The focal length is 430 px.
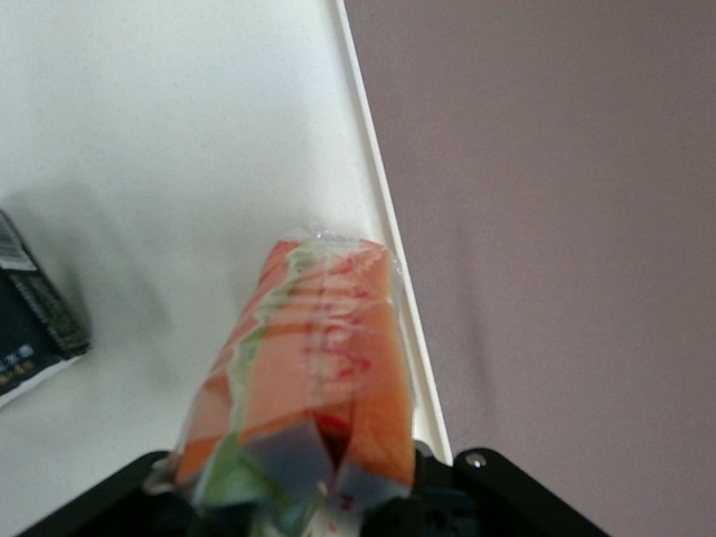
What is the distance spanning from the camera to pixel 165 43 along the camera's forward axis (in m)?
0.191

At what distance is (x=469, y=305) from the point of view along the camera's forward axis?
0.210 meters

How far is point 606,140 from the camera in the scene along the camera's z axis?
0.223 m

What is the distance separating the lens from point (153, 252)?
18.8cm

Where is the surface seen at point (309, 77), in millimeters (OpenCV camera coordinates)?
(-25, -89, 200)

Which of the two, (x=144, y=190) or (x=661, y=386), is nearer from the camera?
(x=144, y=190)

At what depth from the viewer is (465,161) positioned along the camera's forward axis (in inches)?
8.31

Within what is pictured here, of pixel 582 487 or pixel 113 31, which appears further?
pixel 582 487

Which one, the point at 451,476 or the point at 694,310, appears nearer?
the point at 451,476

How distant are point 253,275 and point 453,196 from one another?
102 mm

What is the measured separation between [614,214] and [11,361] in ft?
0.897

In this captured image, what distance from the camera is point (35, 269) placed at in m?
0.178

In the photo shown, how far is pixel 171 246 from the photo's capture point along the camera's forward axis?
0.621ft

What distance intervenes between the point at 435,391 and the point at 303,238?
94 mm

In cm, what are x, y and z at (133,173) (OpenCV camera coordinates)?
(-10.0, -4.2, 18.8)

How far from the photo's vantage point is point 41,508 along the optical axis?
179 millimetres

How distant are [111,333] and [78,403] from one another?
3.2 cm
